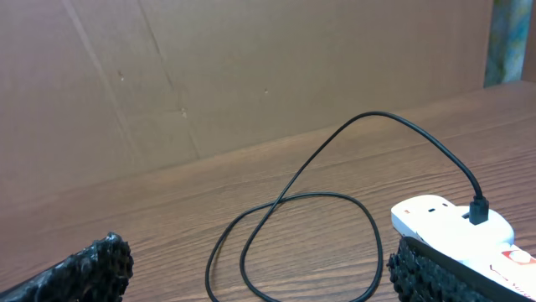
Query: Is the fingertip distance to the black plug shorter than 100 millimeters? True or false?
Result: False.
